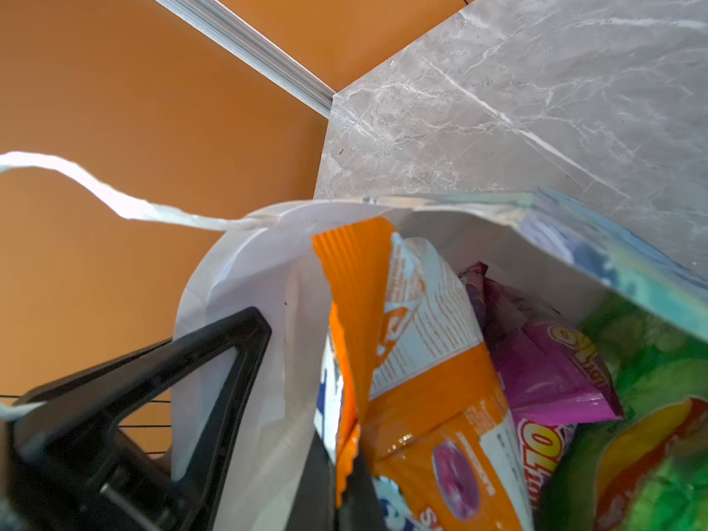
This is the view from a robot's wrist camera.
1. From where this photo was taken, how far away is pixel <5, 456>? Use a full sentence.
The camera is separated from pixel <5, 456> by 3.0 in.
2. How much greater is the camera distance to pixel <552, 149> than to pixel <379, 421>? Use a full sentence.
Pixel <552, 149> is more remote from the camera than pixel <379, 421> by 10.3 in.
3. whats closer to the camera pixel <319, 64> or pixel <112, 87>
Use a full sentence.
Of pixel <319, 64> and pixel <112, 87>, the one in front from the camera's view is pixel <112, 87>.
4. So how far is pixel <173, 426> from pixel <112, 87>? Use a full sentence.
From pixel <173, 426> to pixel <112, 87> it is 22.8 in.
5. Identify the one closer to the camera: pixel <173, 426> or pixel <252, 333>. Use a full sentence.
Comparing pixel <173, 426> and pixel <252, 333>, the smaller distance from the camera belongs to pixel <173, 426>.
6. From pixel <319, 64>, how far is pixel <379, 421>? Use a full sentence.
Pixel <379, 421> lies at a distance from pixel <319, 64> of about 28.9 in.
7. From pixel <5, 456>, how far is pixel <552, 149>? Use a full sentence.
From pixel <5, 456> to pixel <552, 149> it is 16.9 in.
